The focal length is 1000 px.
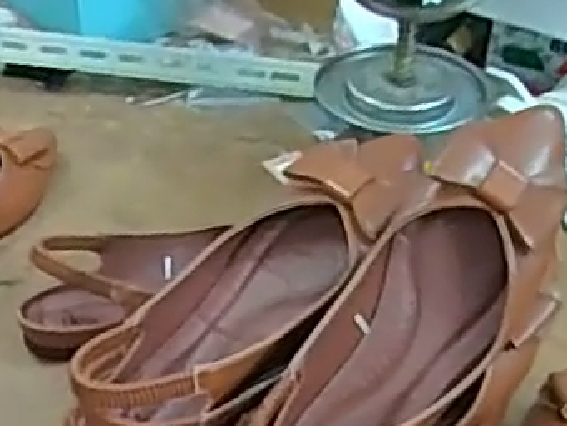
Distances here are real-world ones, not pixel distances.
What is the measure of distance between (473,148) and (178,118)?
0.50 metres

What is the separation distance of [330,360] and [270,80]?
50.1 centimetres

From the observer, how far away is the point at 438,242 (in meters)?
0.55

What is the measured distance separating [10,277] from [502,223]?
0.42 metres

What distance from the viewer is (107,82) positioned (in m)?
1.03

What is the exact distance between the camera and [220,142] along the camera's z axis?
0.95 m

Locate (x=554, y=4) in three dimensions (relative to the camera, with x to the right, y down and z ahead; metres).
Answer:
(0.244, -0.187, 0.920)

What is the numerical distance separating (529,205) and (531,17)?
46.1 cm

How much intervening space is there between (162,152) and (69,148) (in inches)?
3.43

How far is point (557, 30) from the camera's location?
94.5 cm

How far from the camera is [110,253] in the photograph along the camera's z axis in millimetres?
761

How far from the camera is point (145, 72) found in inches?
39.67

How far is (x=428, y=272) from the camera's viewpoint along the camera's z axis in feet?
1.83

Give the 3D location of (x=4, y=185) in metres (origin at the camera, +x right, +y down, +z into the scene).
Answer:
(-0.230, -0.022, 0.827)

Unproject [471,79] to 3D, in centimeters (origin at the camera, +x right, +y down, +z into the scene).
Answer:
(15.3, -10.8, 82.7)

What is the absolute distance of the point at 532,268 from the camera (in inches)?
21.17

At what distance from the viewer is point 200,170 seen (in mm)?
912
